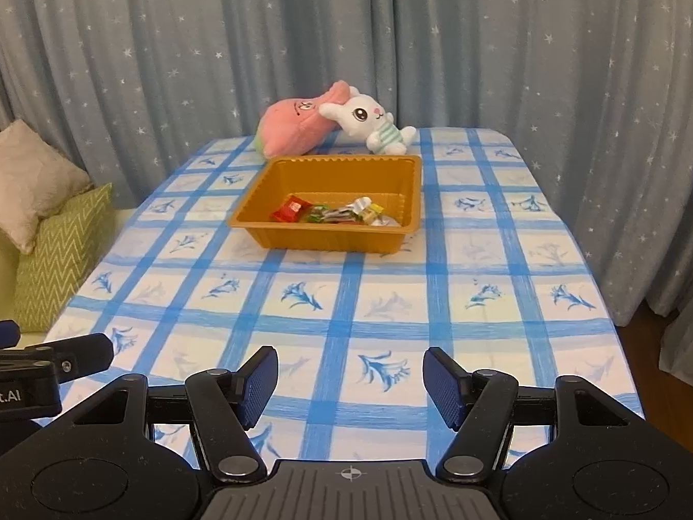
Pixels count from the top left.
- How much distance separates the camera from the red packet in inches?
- About 24.3 inches.
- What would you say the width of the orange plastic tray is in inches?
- About 10.6 inches.
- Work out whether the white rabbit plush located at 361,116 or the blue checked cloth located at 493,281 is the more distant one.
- The white rabbit plush.
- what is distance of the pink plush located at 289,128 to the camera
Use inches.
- About 29.4 inches.
